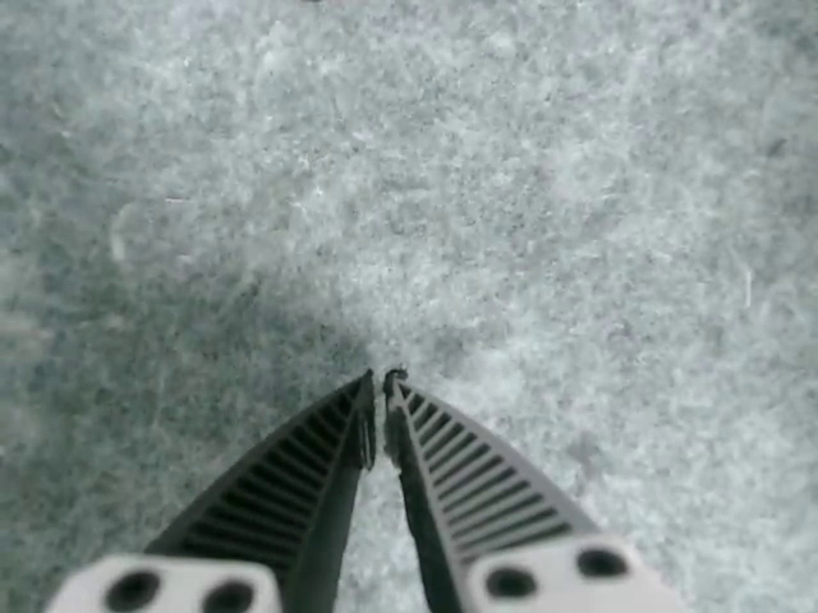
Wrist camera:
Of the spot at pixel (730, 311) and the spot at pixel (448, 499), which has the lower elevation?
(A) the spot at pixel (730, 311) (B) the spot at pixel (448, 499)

(A) the spot at pixel (730, 311)

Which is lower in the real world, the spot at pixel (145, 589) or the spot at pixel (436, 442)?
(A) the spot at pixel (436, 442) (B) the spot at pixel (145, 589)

(A) the spot at pixel (436, 442)

